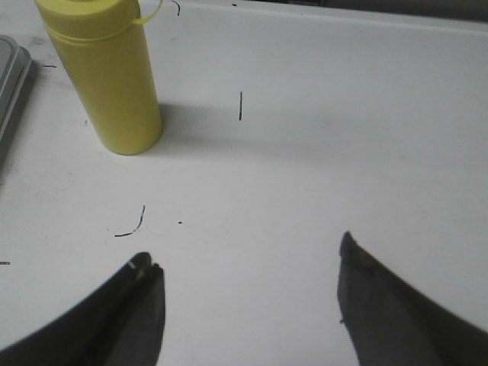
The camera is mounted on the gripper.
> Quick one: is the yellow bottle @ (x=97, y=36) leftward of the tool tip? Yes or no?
Yes
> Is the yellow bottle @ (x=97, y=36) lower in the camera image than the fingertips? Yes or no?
No
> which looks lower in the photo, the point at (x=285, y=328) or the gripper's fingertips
The point at (x=285, y=328)
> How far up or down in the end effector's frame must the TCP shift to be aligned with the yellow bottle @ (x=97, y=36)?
69 mm up
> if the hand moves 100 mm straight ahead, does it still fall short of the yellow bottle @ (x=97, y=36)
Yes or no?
Yes
